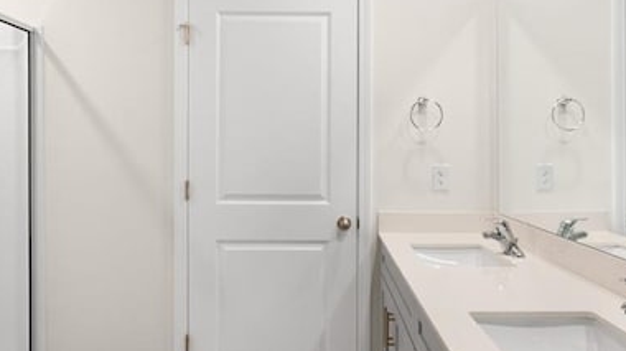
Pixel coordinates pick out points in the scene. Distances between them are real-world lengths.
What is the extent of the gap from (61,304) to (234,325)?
2.72 ft

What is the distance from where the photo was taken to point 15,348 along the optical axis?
2.67 metres

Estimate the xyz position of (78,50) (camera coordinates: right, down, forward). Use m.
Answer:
(-1.11, -0.59, 2.82)

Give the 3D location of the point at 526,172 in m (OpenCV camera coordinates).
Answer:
(0.89, -0.01, 2.40)

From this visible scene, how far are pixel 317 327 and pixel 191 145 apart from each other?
1.05m

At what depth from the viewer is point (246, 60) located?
9.17 feet

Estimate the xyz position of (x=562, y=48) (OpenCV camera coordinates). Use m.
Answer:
(0.89, -0.45, 2.06)

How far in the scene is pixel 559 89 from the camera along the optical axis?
209cm

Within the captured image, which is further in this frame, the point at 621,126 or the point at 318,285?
the point at 318,285

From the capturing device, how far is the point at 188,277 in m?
2.80

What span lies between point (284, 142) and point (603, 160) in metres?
1.49

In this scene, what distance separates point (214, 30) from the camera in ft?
9.19

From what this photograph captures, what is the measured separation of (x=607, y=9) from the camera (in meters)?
1.65

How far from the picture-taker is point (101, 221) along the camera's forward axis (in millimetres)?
2819

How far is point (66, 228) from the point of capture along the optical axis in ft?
9.25

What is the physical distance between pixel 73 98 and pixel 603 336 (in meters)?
2.46

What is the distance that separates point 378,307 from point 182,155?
118cm

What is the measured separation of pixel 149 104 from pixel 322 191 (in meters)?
0.92

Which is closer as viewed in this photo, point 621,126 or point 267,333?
point 621,126

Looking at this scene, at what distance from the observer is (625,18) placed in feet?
4.99
